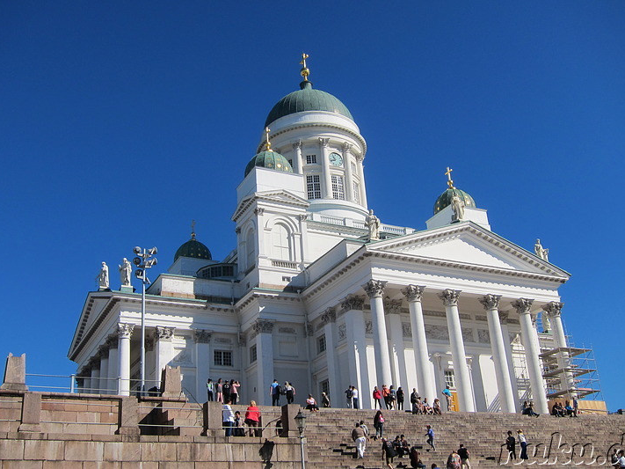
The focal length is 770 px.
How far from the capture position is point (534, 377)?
126 feet

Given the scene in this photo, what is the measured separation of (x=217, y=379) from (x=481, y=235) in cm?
1601

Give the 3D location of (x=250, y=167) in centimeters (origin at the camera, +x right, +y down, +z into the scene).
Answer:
(-378, -410, 4744)

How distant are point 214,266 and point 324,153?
454 inches

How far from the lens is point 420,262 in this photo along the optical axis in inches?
1486

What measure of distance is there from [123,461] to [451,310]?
847 inches

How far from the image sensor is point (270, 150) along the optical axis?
161ft

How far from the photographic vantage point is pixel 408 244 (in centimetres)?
3776

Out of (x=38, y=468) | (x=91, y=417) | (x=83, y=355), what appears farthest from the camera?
(x=83, y=355)

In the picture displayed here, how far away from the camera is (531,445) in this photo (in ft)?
91.7

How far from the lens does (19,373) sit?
21634 millimetres

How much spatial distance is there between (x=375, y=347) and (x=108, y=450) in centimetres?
1770

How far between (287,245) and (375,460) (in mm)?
21323

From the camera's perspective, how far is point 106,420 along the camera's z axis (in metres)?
22.9

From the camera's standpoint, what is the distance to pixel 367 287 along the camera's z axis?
36.2 m

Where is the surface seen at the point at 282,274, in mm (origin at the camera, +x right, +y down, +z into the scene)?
(-1638, 2167, 42363)

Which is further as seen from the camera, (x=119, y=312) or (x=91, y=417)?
(x=119, y=312)

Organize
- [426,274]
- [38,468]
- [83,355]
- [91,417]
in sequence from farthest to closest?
1. [83,355]
2. [426,274]
3. [91,417]
4. [38,468]

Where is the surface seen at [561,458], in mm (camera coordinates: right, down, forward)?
(8713, 7852, 27169)

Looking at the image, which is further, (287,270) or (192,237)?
(192,237)

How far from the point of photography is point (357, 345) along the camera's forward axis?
3680 cm

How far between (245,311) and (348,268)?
25.3ft

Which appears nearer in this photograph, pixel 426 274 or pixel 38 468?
pixel 38 468
